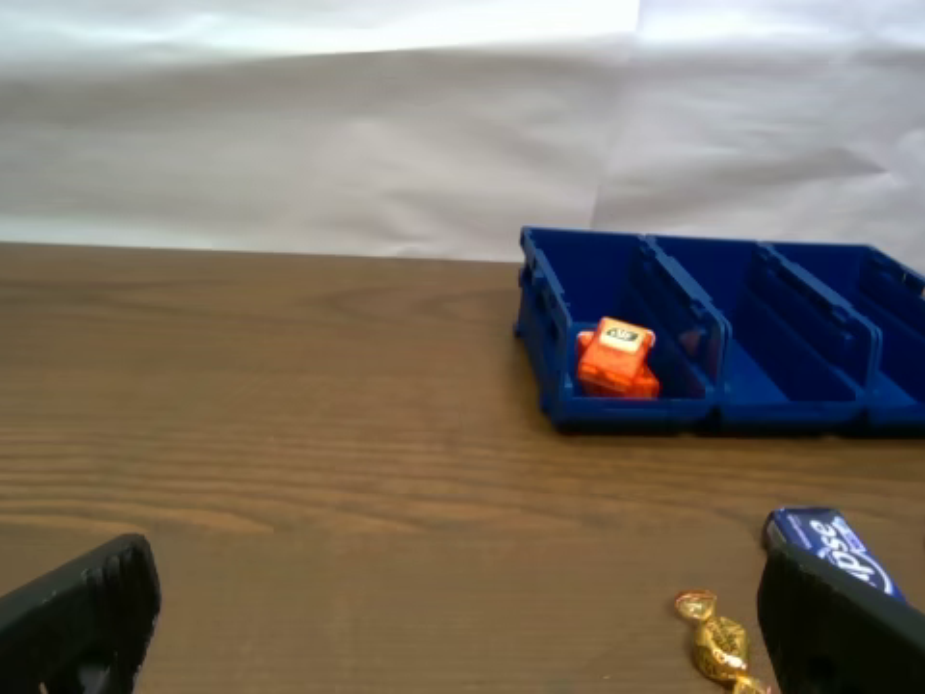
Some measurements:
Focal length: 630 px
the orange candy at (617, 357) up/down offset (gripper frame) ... 4.3 inches down
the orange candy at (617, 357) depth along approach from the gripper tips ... 11.5 inches
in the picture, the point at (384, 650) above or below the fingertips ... below
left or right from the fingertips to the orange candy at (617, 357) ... right
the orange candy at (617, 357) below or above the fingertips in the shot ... above
